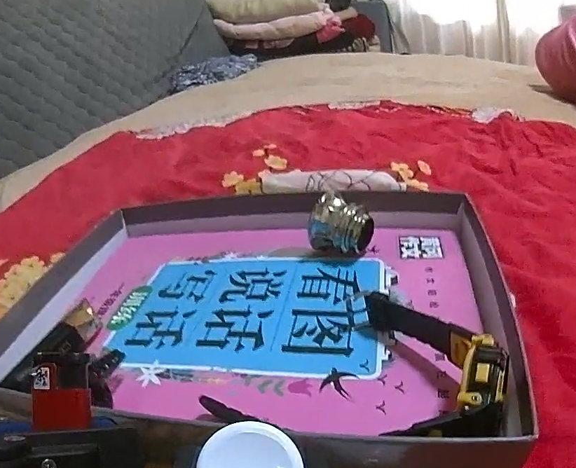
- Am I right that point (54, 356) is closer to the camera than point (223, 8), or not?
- yep
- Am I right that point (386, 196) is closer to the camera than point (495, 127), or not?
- yep
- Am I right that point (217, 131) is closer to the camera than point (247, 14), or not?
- yep
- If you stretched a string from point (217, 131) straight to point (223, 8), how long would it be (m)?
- about 1.428 meters
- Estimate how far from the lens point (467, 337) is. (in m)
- about 0.172 meters
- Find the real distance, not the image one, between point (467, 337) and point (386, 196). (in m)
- about 0.172 meters
